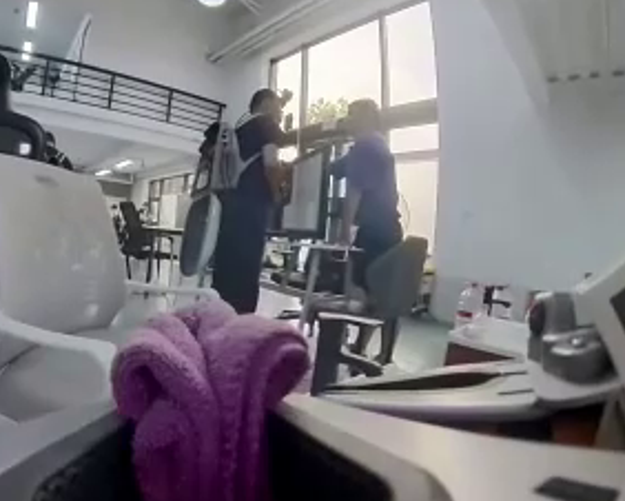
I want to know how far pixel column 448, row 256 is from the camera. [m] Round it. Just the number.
4.1
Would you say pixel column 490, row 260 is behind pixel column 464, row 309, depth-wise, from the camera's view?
yes
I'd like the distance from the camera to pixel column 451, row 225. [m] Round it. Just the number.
4.1
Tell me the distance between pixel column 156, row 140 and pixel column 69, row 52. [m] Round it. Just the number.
2.4
